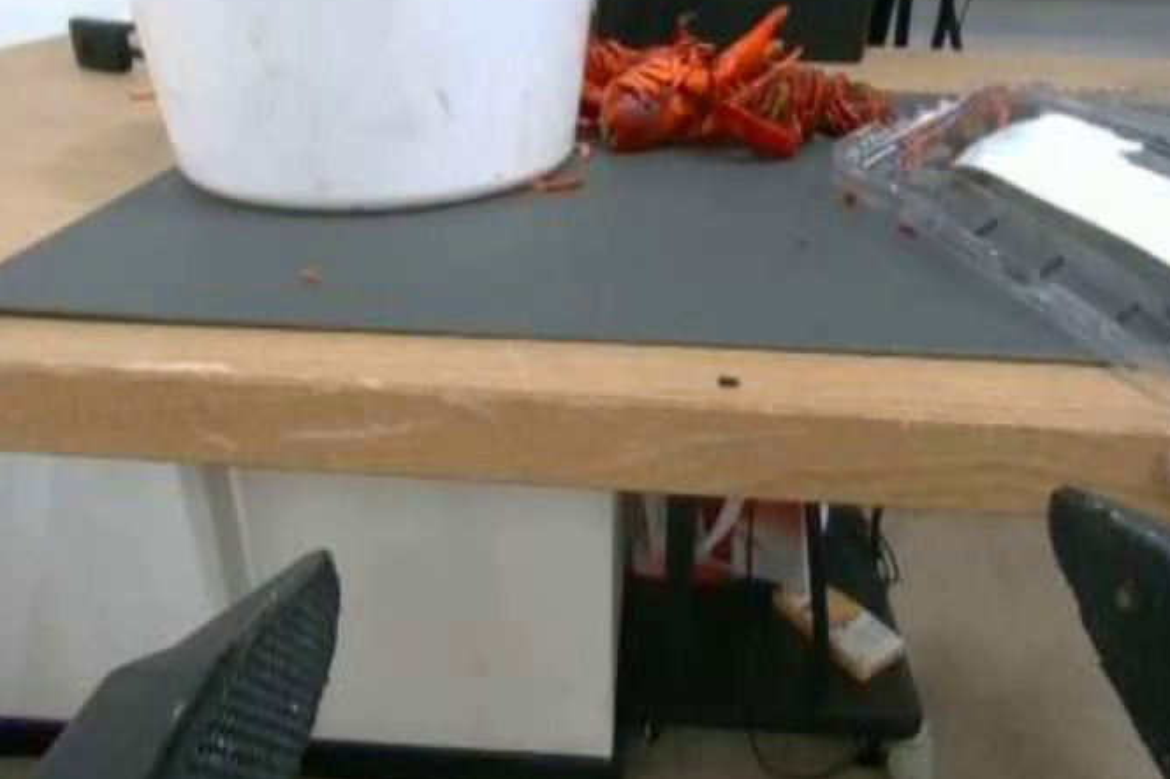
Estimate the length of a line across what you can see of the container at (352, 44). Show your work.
True size ≈ 18.1 cm
Opposite edges: (143, 44), (585, 44)
Size in pixels = 585 - 143 = 442 px
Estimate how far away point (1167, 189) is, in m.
0.283
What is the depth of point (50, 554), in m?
1.121
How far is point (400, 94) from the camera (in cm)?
32.8
